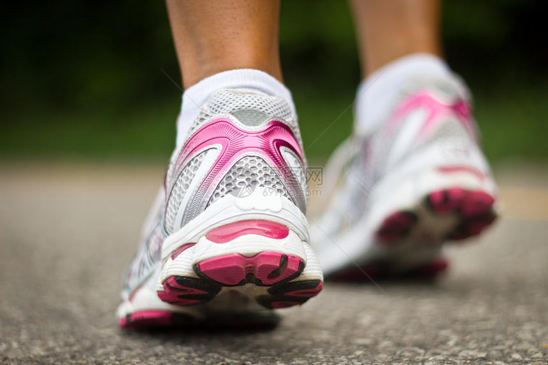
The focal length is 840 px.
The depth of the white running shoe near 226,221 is 15.4 in.
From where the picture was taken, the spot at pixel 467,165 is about 20.6 in away.
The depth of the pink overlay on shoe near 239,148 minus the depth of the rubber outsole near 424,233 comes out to -5.5 in.
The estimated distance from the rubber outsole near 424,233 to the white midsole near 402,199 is 1.4 in.
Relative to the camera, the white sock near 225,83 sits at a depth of 17.2 in.
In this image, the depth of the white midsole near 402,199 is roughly 20.9 in.
